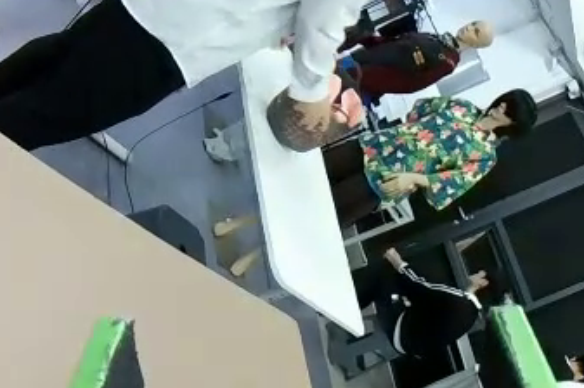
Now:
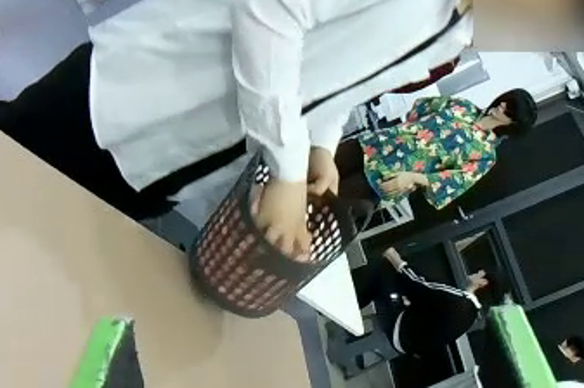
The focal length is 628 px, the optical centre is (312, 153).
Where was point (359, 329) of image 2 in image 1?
[360, 330]
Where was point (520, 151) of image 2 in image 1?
[520, 152]
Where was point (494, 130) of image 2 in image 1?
[494, 131]
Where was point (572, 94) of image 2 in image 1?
[573, 94]
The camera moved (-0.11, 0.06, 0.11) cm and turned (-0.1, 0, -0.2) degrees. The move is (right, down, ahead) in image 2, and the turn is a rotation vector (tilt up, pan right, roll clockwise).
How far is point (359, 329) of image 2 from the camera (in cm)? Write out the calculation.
In image 1: (360, 330)
Lens distortion: small
Corrected for the turn = (360, 330) rotated by (0.1, 0, 0.2) degrees = (359, 329)
Parallax in x = 359 − 359 = 0 px, too small to triangulate
Depth ≈ 181.4 cm
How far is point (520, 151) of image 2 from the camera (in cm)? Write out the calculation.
In image 1: (520, 152)
Lens distortion: too large to triangulate
Depth ≈ 508.8 cm
